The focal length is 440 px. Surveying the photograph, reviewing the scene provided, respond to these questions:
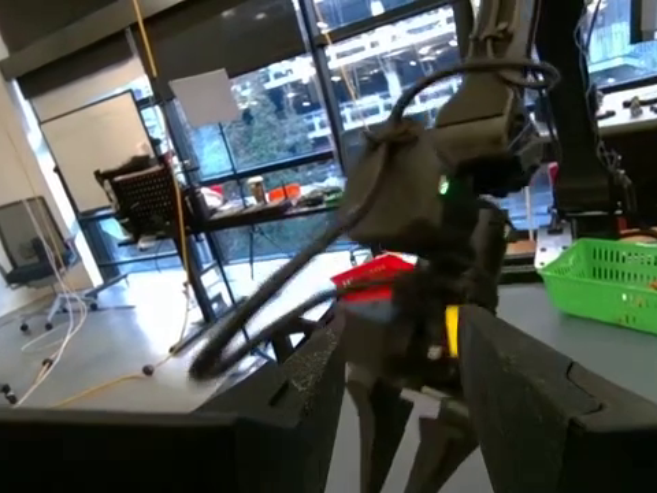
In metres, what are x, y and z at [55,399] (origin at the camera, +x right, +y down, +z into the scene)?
(-1.571, 0.882, 2.609)

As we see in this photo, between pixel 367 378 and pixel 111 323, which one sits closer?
pixel 367 378

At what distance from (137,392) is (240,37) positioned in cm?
253.0

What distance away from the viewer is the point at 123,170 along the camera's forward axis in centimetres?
232.5

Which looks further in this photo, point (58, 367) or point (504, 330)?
point (58, 367)

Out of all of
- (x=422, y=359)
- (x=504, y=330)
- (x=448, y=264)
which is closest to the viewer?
(x=504, y=330)

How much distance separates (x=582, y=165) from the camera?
20.70 inches

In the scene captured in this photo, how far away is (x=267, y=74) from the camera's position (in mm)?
3398

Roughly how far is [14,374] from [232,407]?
12.466ft

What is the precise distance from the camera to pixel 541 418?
6.3 cm

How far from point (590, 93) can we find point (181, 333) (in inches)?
116.51

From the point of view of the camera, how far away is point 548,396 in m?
0.061

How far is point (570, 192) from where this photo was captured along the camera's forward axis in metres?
0.555

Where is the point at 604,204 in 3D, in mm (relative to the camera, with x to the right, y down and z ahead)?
(349, -53, 539)

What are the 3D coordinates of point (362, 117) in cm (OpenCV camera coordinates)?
(25.7, -97.0, 332.3)

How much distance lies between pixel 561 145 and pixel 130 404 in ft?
7.883

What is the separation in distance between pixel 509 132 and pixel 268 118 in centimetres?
340.0

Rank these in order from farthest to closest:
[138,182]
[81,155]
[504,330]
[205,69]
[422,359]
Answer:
1. [81,155]
2. [205,69]
3. [138,182]
4. [422,359]
5. [504,330]

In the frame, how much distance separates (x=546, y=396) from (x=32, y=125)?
184.67 inches

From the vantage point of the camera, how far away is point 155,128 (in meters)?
3.641

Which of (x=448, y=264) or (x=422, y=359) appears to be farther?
(x=448, y=264)

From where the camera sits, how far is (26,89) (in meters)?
3.819

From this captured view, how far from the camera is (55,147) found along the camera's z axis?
3.794 meters
